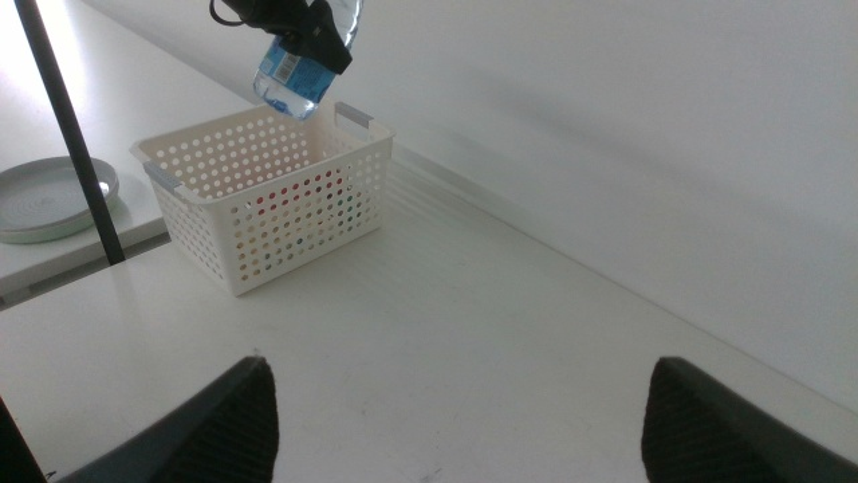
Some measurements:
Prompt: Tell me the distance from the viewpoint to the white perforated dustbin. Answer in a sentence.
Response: Looking through the camera, the white perforated dustbin is about 66.0 cm away.

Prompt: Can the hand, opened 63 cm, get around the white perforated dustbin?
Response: yes

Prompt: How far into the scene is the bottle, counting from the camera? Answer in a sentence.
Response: The estimated depth of the bottle from the camera is 55.2 cm.

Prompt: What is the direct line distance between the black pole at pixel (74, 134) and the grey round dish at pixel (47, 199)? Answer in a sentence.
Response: distance from the black pole to the grey round dish is roughly 24.1 cm

